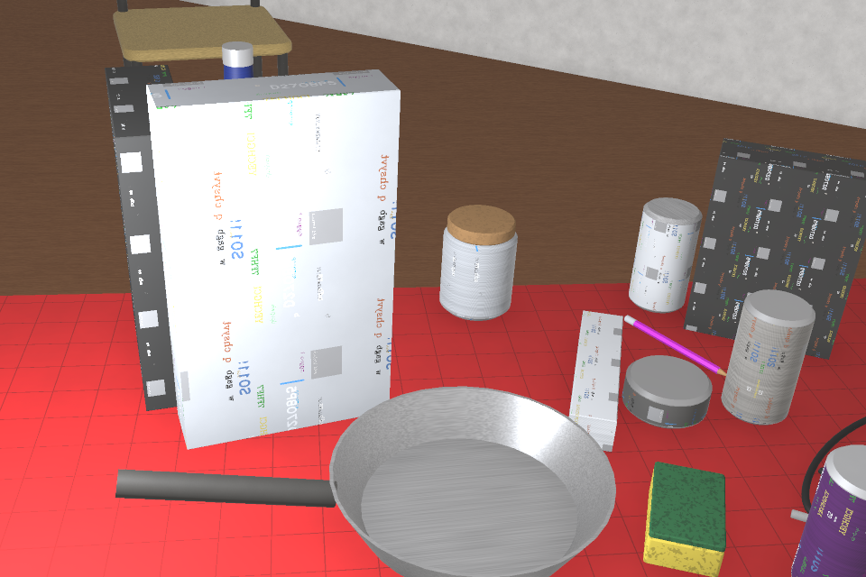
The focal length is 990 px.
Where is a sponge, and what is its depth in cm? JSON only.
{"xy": [686, 519], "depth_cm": 80.6}
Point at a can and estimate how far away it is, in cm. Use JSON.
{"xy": [667, 391], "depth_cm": 96.2}
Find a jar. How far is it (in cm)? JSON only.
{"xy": [478, 262], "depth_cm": 107.9}
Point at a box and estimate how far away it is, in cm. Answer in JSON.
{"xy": [277, 247], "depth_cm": 83.5}
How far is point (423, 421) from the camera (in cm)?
92.4
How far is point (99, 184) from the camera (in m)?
2.897
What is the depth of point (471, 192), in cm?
298.2
